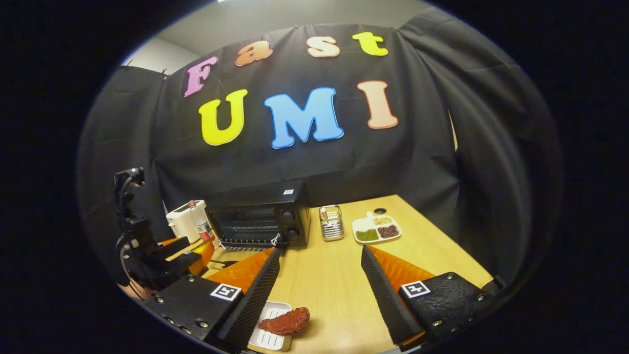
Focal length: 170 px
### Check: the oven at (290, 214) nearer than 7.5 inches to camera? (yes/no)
No

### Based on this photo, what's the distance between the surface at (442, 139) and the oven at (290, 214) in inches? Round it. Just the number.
35

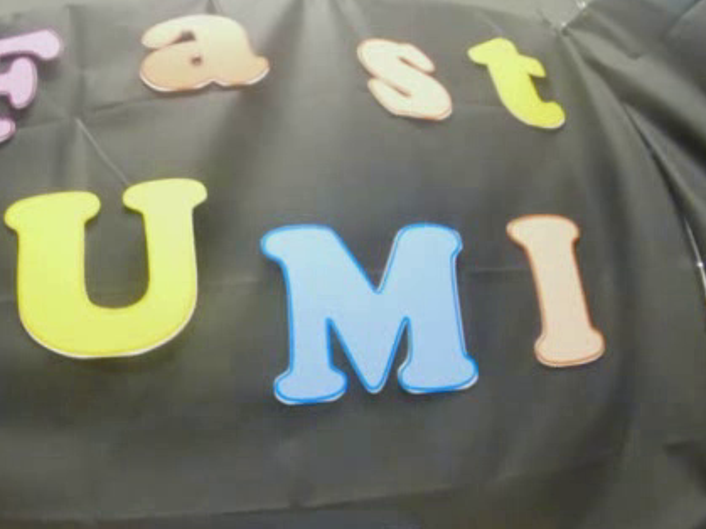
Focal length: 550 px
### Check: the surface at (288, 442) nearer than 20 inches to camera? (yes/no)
No

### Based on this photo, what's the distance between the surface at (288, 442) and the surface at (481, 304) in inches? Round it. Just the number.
18

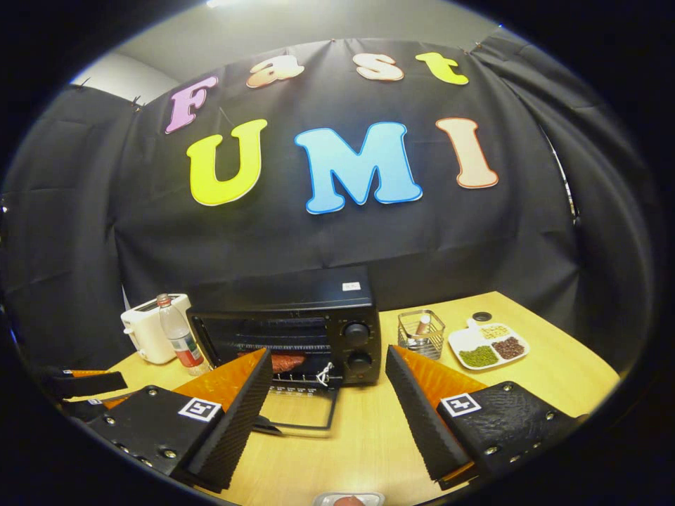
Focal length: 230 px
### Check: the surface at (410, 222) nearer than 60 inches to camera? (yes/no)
Yes

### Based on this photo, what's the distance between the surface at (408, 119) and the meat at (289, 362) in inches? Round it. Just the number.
32

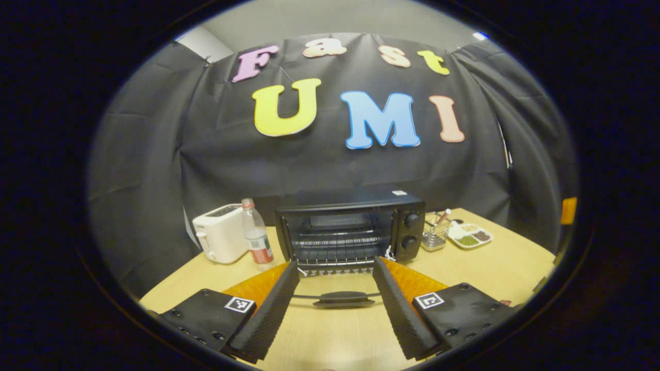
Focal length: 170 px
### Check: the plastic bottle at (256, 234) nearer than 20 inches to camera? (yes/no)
Yes

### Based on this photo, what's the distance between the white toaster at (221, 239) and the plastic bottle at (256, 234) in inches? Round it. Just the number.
6

